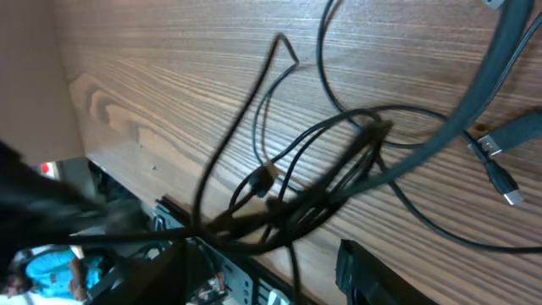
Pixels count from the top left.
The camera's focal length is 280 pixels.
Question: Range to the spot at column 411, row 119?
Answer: 20.1 cm.

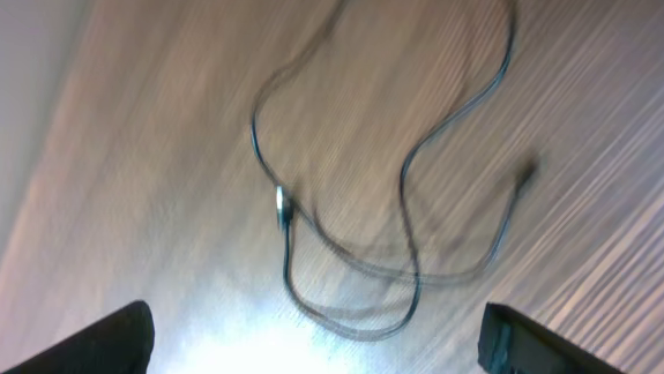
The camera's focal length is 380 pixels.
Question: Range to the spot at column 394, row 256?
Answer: 26.9 cm.

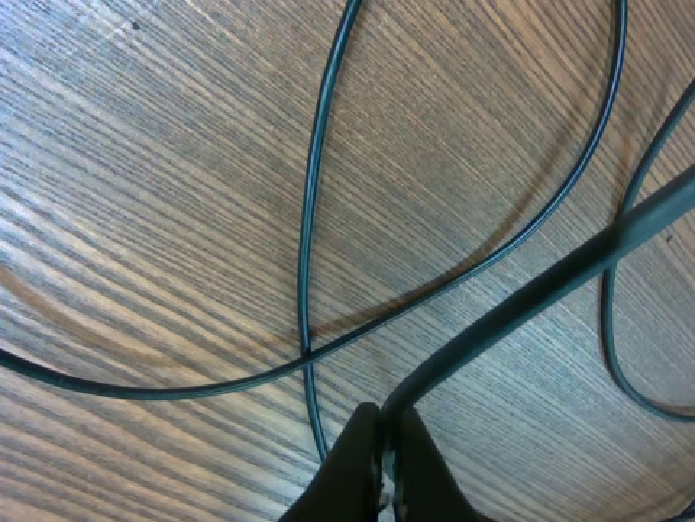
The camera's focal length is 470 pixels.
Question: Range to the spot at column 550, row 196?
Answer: 16.5 cm.

